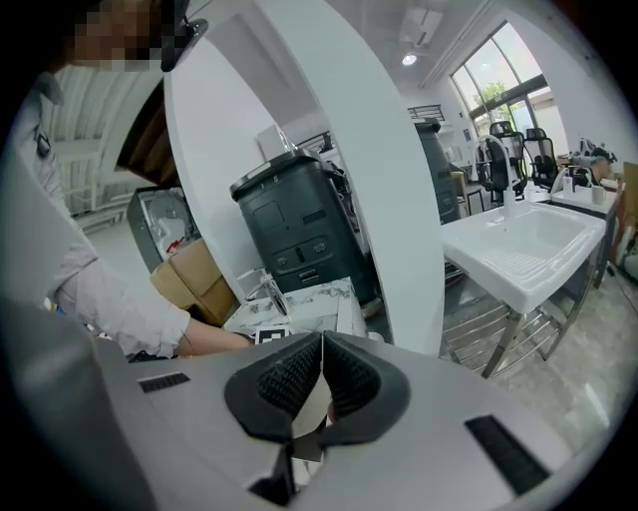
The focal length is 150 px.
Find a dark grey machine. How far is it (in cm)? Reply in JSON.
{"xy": [300, 228], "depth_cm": 76.2}
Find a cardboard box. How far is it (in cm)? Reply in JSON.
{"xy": [189, 279], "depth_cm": 65.3}
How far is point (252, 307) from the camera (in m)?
0.55
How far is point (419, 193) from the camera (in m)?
0.34
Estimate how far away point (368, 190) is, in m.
0.36
